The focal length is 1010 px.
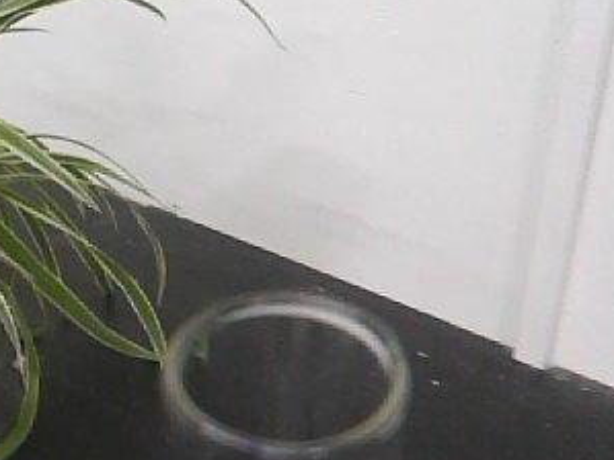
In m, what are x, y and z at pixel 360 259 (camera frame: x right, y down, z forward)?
(0.047, 0.026, 0.889)

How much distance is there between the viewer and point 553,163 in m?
0.745

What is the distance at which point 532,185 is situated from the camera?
2.506 feet

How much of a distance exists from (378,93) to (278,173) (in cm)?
13.9

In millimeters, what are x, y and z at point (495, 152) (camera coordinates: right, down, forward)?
(142, -58, 774)

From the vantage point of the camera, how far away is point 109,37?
100.1cm

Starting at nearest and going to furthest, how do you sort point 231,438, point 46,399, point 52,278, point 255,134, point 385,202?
point 231,438 < point 46,399 < point 52,278 < point 385,202 < point 255,134

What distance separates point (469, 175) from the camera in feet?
2.607

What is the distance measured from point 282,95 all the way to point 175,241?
183 mm

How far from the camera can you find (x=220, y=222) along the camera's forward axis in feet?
3.228

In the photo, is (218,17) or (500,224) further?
(218,17)

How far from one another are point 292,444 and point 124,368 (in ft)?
2.283

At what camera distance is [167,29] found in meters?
0.947

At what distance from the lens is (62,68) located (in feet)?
3.477

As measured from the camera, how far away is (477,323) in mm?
833

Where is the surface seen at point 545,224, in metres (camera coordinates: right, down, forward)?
(0.177, -0.004, 0.764)

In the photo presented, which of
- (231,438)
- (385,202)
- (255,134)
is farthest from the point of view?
(255,134)

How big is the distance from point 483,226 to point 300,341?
0.709 m

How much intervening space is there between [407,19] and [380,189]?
0.143 m

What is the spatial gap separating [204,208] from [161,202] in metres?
0.051

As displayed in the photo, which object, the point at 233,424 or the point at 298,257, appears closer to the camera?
the point at 233,424

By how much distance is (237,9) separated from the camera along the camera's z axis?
88.7cm

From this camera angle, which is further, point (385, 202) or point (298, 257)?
point (298, 257)
